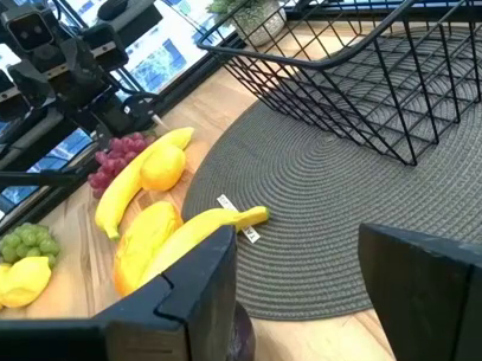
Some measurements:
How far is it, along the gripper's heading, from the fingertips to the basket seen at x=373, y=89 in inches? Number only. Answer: 12.8
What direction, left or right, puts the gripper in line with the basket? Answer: right
